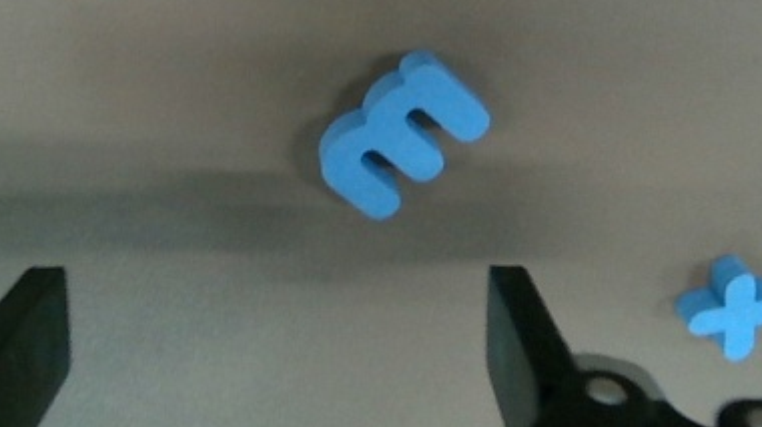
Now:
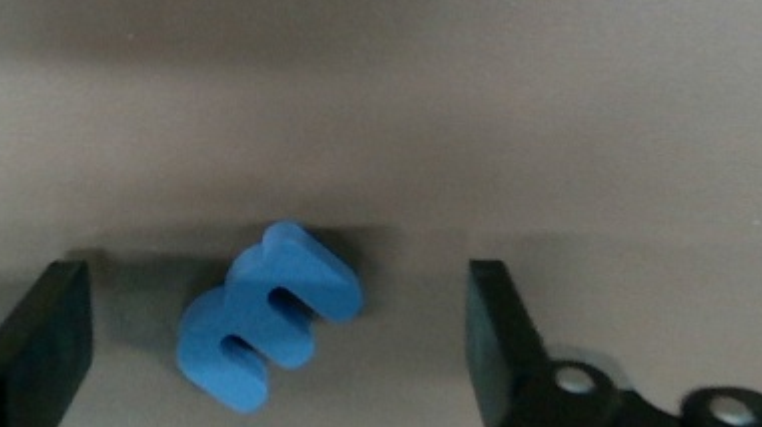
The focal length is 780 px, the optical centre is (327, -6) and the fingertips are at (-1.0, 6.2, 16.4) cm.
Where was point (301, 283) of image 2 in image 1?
[436, 105]
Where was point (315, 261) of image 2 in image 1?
[449, 84]
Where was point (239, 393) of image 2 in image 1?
[375, 203]
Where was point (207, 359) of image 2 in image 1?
[349, 173]
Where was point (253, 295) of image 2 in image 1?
[392, 115]
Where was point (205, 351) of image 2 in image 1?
[347, 165]
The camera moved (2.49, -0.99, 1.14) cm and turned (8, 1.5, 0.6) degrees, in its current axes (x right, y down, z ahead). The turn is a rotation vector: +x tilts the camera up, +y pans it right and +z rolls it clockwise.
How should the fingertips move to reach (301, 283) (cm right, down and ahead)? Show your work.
In image 1: (436, 105)
Lens distortion: small
Without the rotation = (436, 105) rotated by (-8, -1.5, -0.6) degrees = (420, 217)
Disparity in x = 420 - 301 = 119 px
Pixels from centre = 420 - 327 = 93 px
Depth = (focal length * move right - pixels from centre * move ahead) / disparity = (780 * 2.49 - 93 * 1.14) / 119 = (1942.2 - 106.02) / 119 = 1836.18 / 119 = 15.4 cm
Right of the camera = (x - centre x) * depth / focal length = (301 - 327) * 15.4 / 780 = -0.5 cm
Down from the camera = (y - centre y) * depth / focal length = (283 - (-6)) * 15.4 / 780 = 5.7 cm
Offset = (right, down, depth) - fingertips = (-0.5, 5.7, 15.4) - (-1.0, 6.2, 16.4) = (0.5, -0.5, -1.0) cm
If I closed now, would that point be between the fingertips? yes
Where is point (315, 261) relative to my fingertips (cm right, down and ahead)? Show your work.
In image 1: (449, 84)
Lens distortion: small
Without the rotation = (449, 84) rotated by (-8, -1.5, -0.6) degrees = (433, 195)
Disparity in x = 433 - 315 = 118 px
Pixels from centre = 433 - 327 = 106 px
Depth = (focal length * move right - pixels from centre * move ahead) / disparity = (780 * 2.49 - 106 * 1.14) / 118 = (1942.2 - 120.84) / 118 = 1821.36 / 118 = 15.4 cm
Right of the camera = (x - centre x) * depth / focal length = (315 - 327) * 15.4 / 780 = -0.2 cm
Down from the camera = (y - centre y) * depth / focal length = (261 - (-6)) * 15.4 / 780 = 5.3 cm
Offset = (right, down, depth) - fingertips = (-0.2, 5.3, 15.4) - (-1.0, 6.2, 16.4) = (0.8, -0.9, -1.0) cm
If I closed now, would that point be between the fingertips? yes
